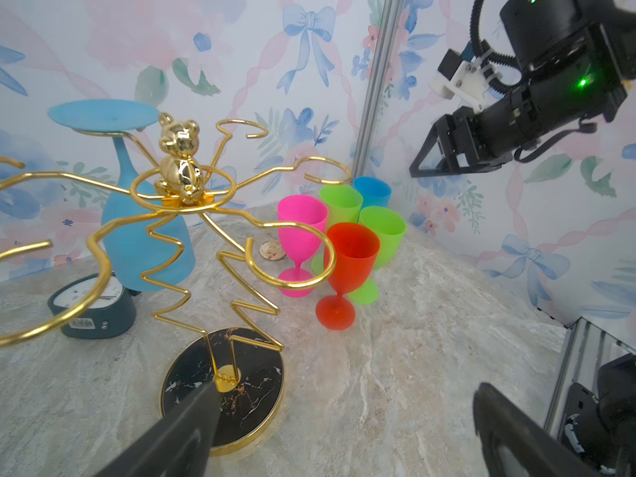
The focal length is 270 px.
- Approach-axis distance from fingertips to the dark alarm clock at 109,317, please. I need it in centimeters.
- Along the tool axis, the dark alarm clock at 109,317 sits beyond the tool tip by 23.4 centimeters.
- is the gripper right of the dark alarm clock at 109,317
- Yes
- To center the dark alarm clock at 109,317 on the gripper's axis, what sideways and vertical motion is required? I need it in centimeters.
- To center the dark alarm clock at 109,317 on the tool axis, the gripper moves 32.6 centimeters left and 16.3 centimeters down.
